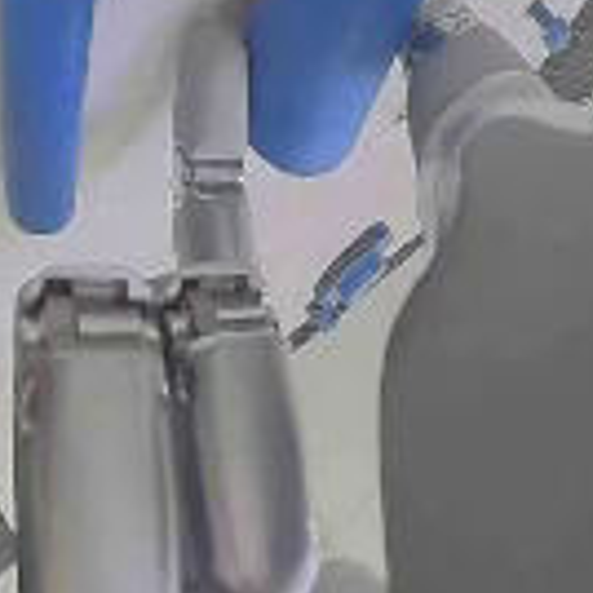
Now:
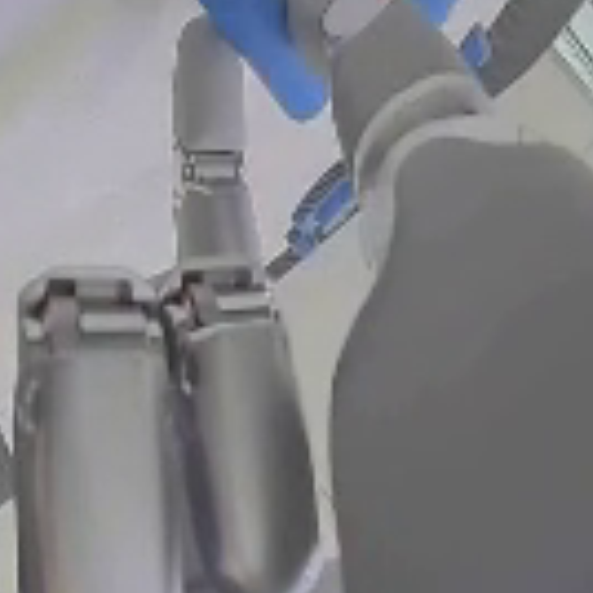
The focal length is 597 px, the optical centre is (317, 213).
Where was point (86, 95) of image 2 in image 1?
[92, 162]
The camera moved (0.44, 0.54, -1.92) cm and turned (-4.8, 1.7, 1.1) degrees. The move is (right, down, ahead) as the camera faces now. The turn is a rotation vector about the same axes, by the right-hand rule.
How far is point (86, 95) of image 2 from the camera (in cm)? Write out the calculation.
In image 1: (92, 162)
Lens distortion: too large to triangulate
Estimated depth: about 15.0 cm
